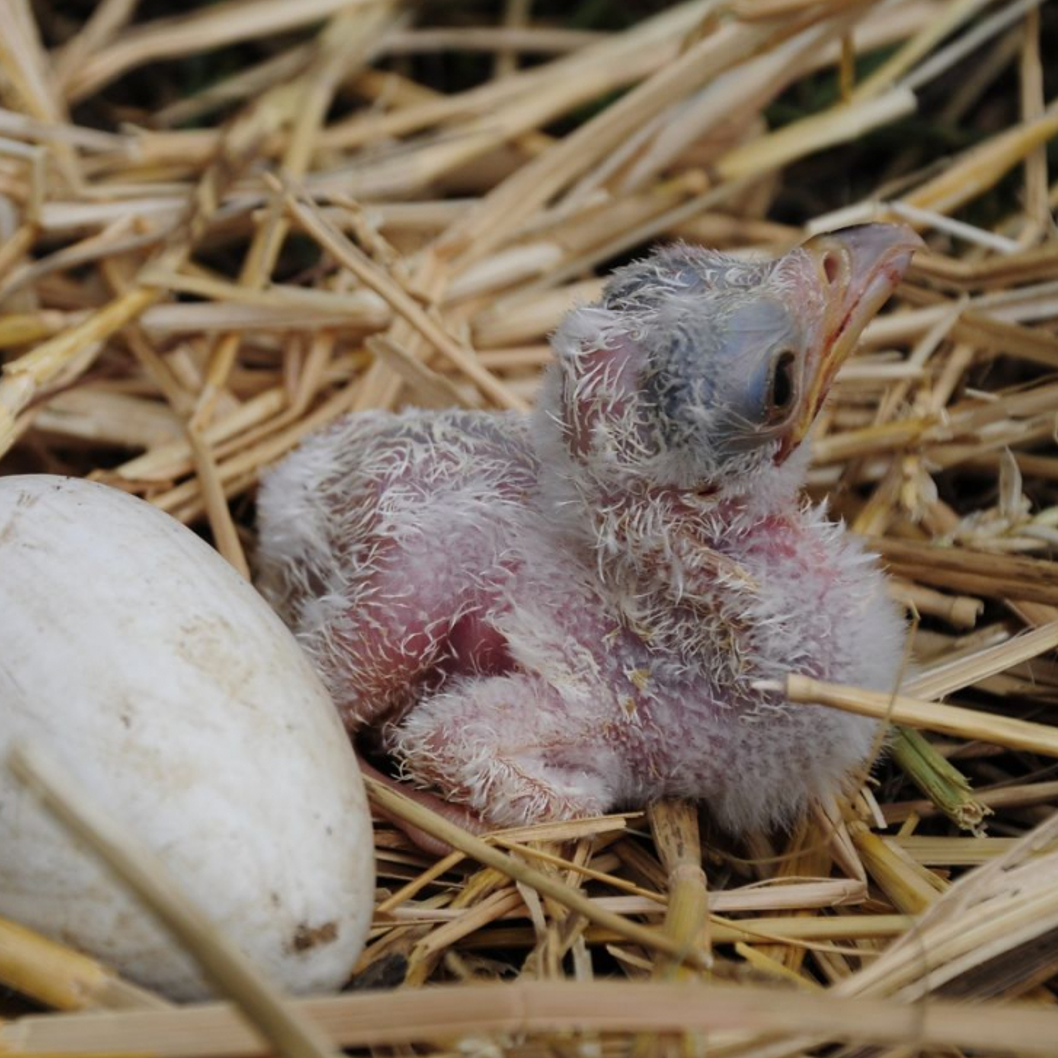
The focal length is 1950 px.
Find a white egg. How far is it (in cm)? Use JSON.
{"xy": [106, 713], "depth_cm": 20.3}
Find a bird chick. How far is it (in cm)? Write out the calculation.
Location: (607, 555)
Edge pixels: (345, 713), (919, 243)
Span in pixels = sqrt((919 - 345)**2 + (713 - 243)**2) = 742 px
True span ~ 9.2 cm
Depth = focal length * true span / span in pixels = 1950 * 9.2 / 742 = 24.2 cm
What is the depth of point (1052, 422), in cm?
26.8
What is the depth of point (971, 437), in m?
0.277
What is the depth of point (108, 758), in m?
0.201
